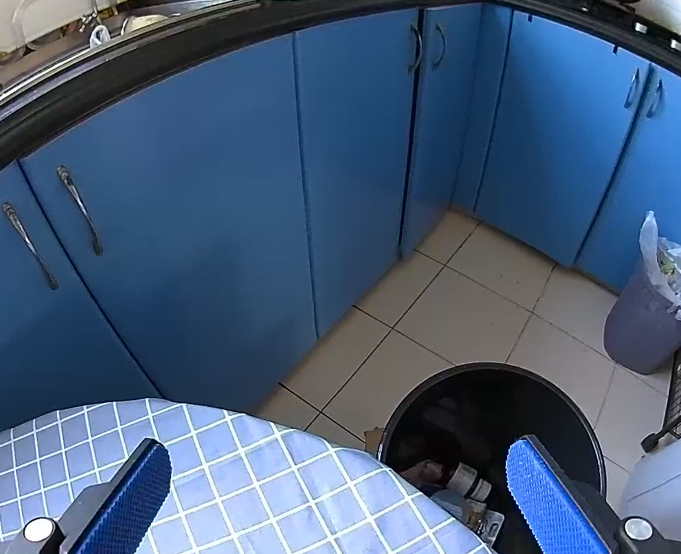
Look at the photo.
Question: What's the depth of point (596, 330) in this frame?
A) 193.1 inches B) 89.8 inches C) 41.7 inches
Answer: C

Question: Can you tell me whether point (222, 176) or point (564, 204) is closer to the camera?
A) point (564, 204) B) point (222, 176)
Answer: B

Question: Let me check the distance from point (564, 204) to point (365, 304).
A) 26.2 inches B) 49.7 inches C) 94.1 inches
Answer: A

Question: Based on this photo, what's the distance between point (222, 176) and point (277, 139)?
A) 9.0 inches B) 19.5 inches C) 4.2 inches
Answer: C

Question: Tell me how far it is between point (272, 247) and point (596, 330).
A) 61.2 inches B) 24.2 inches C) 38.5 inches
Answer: C

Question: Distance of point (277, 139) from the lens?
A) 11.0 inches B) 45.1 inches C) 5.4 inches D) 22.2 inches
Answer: D

